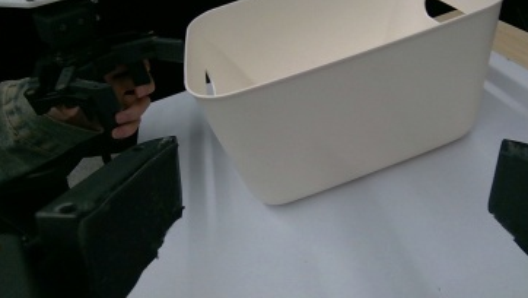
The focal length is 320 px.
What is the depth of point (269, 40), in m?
0.382
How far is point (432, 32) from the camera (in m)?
0.223
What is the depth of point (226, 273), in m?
0.276
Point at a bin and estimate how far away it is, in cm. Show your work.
Pixel: (344, 79)
Edges: (207, 120), (497, 23)
Size in the image = sqrt((497 - 207)^2 + (120 - 23)^2) = 306 px
Actual size: about 22.9 cm
Distance from the camera = focal length * actual size / size in the image = 320 * 22.9 / 306 = 23.9 cm
